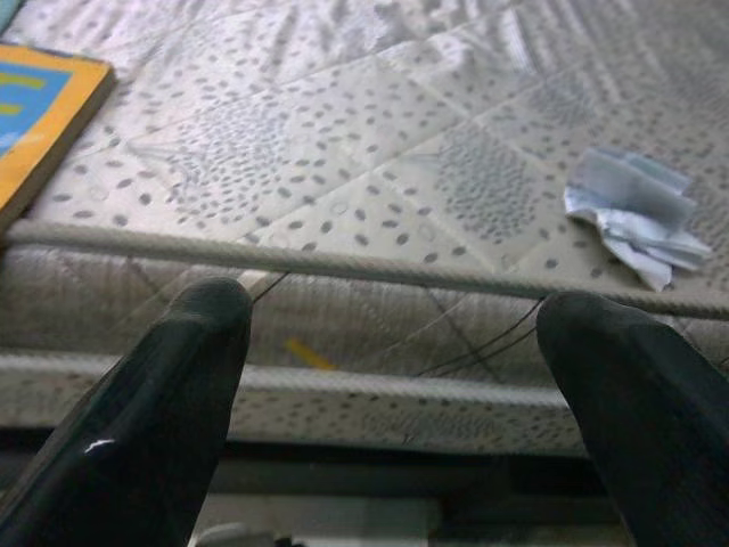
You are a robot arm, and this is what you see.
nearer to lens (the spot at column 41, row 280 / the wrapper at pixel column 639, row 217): The spot at column 41, row 280
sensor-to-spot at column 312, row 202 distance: 26.1 cm
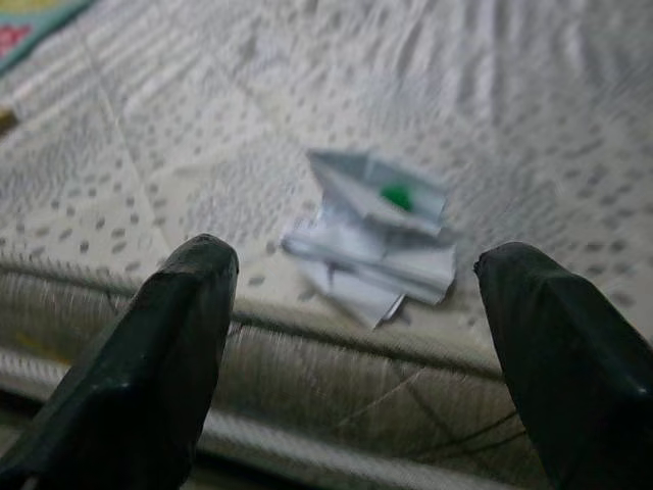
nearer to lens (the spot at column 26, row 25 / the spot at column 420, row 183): The spot at column 420, row 183
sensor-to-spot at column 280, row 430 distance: 21.5 cm
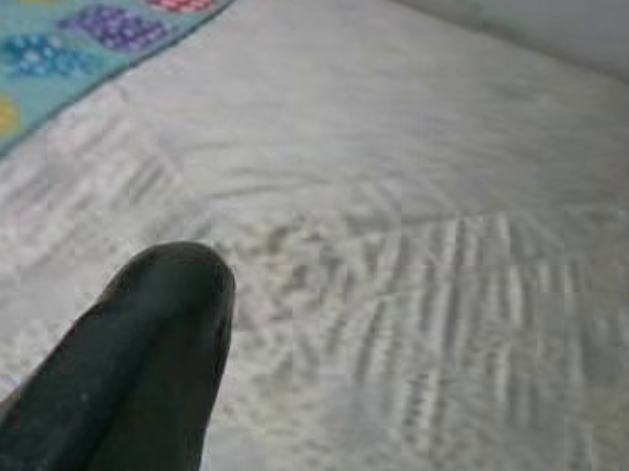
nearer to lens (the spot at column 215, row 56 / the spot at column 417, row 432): The spot at column 417, row 432
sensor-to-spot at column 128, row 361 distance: 7.1 cm
